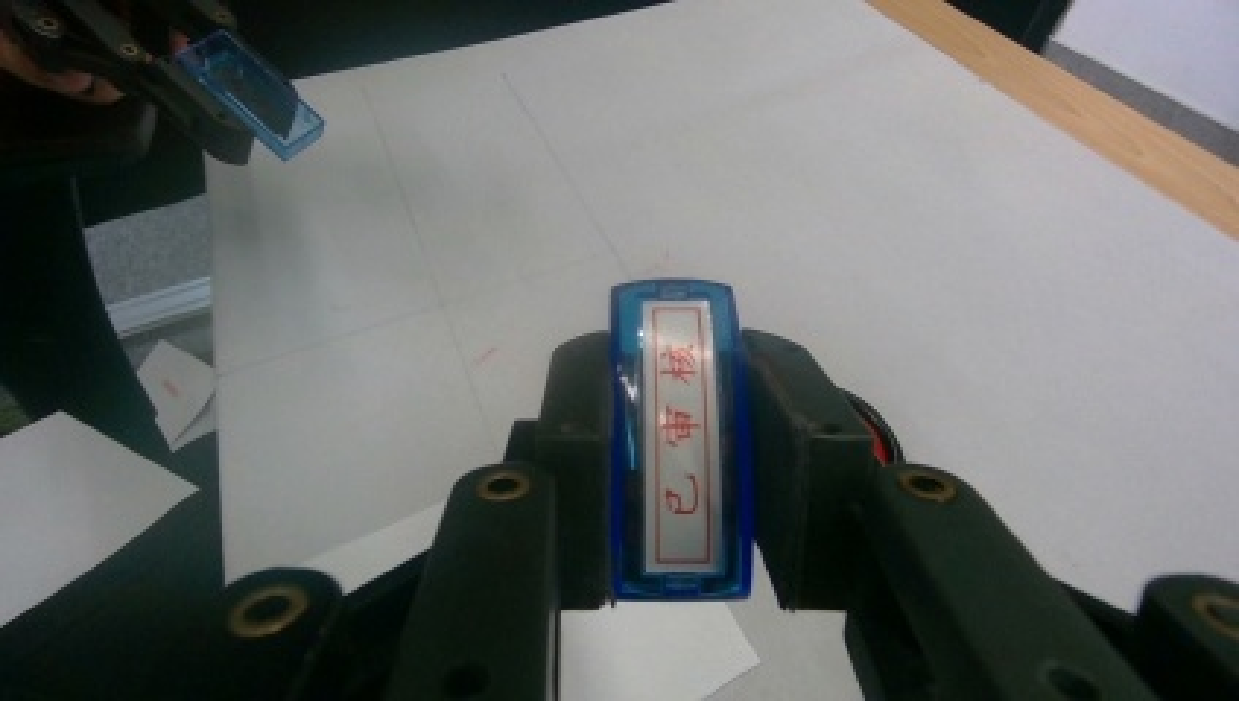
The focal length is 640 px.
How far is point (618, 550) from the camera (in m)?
0.08
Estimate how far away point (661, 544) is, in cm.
8.3
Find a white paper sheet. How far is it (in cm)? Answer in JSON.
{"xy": [89, 492], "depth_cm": 29.0}
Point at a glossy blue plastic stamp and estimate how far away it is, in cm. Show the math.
Location: (682, 471)
Endpoints: (680, 281), (680, 597)
Size in pixels = 597 - 281 = 316 px
Actual size ~ 4.4 cm
Depth = focal length * actual size / size in pixels = 640 * 4.4 / 316 = 8.9 cm
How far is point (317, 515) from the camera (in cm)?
24.8
